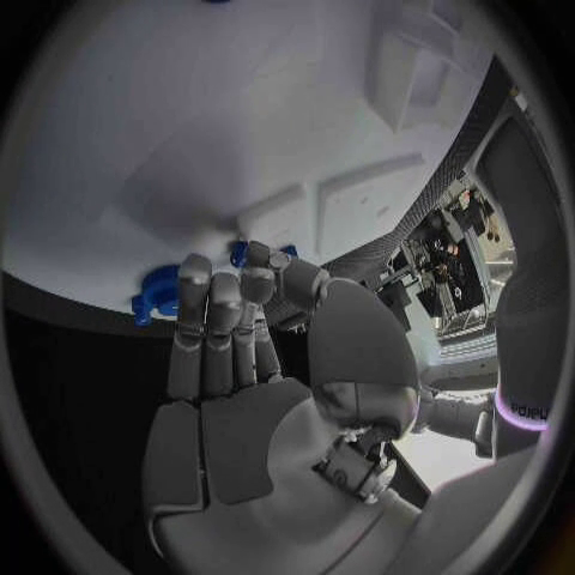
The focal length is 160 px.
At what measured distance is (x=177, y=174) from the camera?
62 millimetres

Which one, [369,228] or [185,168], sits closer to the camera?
[185,168]

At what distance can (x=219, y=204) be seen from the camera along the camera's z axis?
9.0 cm

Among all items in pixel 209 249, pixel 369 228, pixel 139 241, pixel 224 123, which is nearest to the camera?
pixel 224 123

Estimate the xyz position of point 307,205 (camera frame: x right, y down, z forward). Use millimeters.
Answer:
(19, -51, 120)

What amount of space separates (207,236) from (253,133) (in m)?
0.07

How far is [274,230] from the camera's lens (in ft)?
0.42

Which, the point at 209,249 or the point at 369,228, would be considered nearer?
the point at 209,249

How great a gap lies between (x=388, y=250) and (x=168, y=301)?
496 millimetres

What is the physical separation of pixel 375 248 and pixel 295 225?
27.1 cm

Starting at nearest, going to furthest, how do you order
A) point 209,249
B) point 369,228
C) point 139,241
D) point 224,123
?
point 224,123, point 139,241, point 209,249, point 369,228

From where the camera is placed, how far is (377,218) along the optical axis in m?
0.18

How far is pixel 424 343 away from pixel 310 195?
3695mm

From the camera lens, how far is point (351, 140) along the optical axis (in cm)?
8.0

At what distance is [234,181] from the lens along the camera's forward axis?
3.17 inches

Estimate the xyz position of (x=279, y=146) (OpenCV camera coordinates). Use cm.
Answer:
(-0.2, -5.9, 7.3)

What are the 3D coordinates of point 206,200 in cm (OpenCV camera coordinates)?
(-4.5, -4.1, 8.3)

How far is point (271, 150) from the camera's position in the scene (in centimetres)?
7.3

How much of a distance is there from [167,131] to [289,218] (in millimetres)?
94

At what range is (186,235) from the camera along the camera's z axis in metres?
0.10

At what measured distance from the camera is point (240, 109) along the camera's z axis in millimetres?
50

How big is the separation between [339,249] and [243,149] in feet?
0.64

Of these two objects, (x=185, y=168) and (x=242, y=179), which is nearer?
(x=185, y=168)
